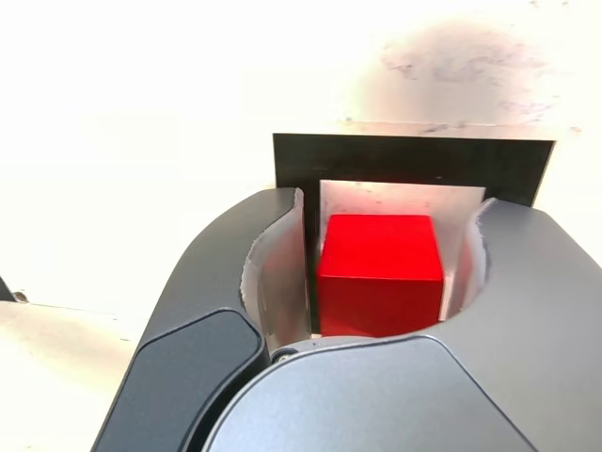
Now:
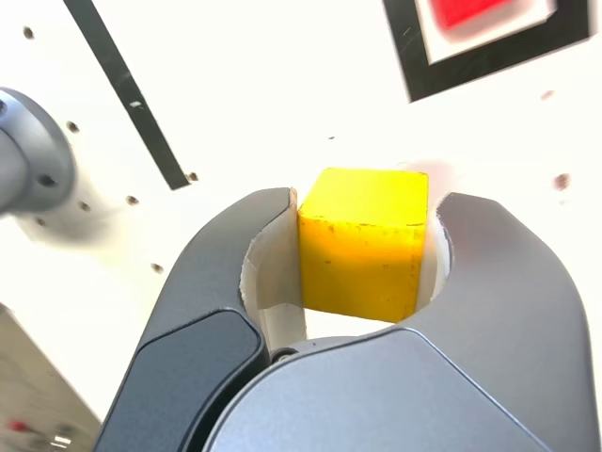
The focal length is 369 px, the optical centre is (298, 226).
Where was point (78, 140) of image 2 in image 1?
out of view
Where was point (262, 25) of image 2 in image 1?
[129, 199]
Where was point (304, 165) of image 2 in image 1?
hidden
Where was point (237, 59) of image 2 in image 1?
[91, 216]
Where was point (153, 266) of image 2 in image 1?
out of view
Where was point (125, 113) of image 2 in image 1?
out of view
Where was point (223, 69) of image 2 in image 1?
[71, 218]
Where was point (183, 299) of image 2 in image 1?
on the gripper
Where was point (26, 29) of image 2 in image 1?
out of view
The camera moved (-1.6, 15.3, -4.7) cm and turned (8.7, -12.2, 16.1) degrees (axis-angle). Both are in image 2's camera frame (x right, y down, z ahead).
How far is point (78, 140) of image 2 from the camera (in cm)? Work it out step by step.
Match in image 1: out of view, so can't triangulate
Depth ~ 29.0 cm
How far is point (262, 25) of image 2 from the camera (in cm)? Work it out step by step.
Match in image 1: (129, 199)
Lens distortion: small
Corrected for the turn = (129, 199) rotated by (-8.7, 12.2, -16.1) degrees = (222, 289)
Shift in y = 289 - 25 = 264 px
Pixels from centre = 289 - 226 = 63 px
Depth = (focal length * move down - pixels from centre * move ahead) / shift = (369 * 15.3 - 63 * (-4.7)) / 264 = (5645.7 - (-296.1)) / 264 = 5941.8 / 264 = 22.5 cm
